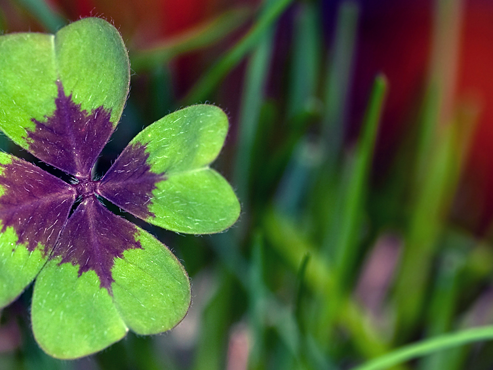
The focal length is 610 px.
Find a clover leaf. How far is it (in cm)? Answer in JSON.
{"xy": [73, 214], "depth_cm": 8.6}
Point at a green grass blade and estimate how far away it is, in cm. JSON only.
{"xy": [359, 185], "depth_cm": 11.6}
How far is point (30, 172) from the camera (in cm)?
8.6
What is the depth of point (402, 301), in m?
0.145
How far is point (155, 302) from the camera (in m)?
0.082
